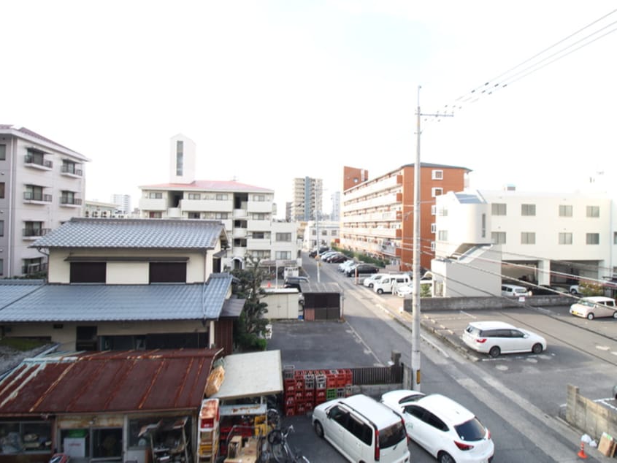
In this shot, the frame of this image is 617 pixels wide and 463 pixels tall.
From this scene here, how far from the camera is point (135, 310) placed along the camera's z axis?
39.5ft

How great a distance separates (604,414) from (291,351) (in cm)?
1200

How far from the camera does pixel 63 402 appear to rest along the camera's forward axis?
8.41 m

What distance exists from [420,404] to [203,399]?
20.3ft

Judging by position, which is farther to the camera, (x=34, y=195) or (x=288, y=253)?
(x=288, y=253)

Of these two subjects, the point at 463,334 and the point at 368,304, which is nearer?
the point at 463,334

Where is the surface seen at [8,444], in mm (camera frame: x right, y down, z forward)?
(-7291, 5174, 8556)

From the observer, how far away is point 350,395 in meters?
12.4

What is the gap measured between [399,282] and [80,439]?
2848 cm

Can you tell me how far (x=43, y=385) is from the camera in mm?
8924

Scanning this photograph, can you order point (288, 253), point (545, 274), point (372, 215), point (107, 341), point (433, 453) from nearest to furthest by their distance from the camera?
point (433, 453), point (107, 341), point (545, 274), point (288, 253), point (372, 215)

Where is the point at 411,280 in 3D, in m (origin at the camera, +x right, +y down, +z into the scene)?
(10.12, 4.85, 34.60)

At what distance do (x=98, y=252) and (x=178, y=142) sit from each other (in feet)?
102

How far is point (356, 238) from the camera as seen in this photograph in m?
63.9

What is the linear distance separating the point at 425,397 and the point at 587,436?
4.83m

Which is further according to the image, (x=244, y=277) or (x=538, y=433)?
(x=244, y=277)

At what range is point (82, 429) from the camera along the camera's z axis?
8.57 m

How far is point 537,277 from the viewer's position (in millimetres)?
35174

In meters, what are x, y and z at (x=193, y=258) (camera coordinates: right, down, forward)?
(-4.63, 1.08, 14.24)

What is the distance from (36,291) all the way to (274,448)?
10466 millimetres

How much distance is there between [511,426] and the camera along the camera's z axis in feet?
37.1

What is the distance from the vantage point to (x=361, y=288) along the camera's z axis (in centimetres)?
3516

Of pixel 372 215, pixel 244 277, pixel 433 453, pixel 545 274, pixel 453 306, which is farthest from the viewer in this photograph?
pixel 372 215
